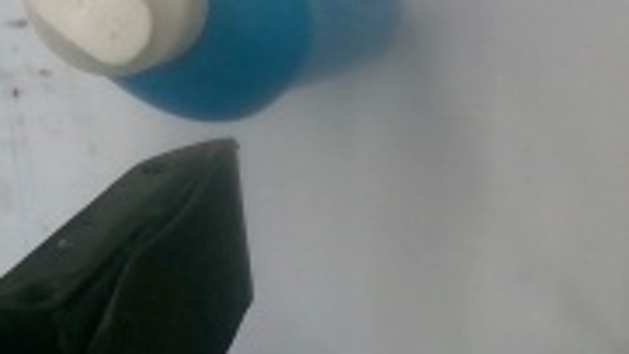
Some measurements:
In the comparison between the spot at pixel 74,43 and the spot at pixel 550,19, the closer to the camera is the spot at pixel 74,43.
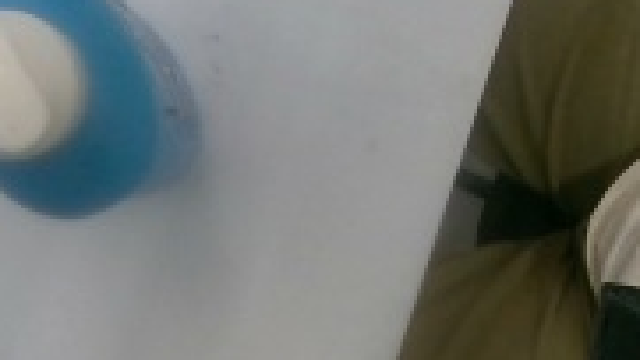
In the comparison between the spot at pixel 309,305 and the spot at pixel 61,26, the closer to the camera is the spot at pixel 61,26.
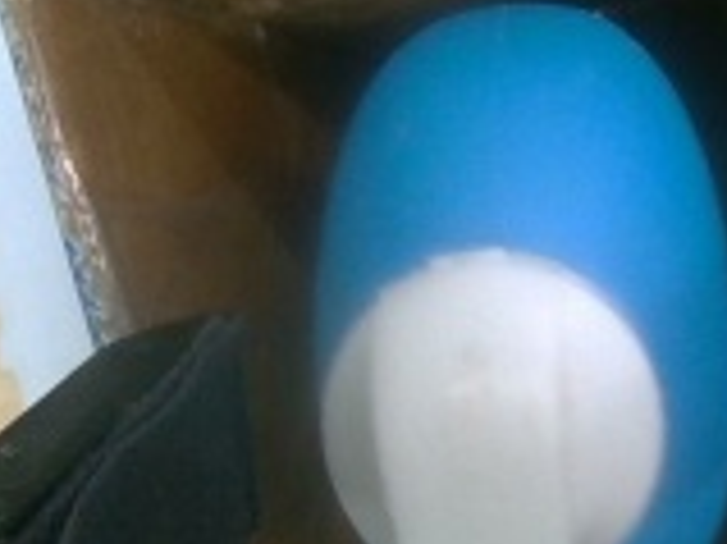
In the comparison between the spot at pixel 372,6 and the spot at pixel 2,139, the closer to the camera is the spot at pixel 372,6.
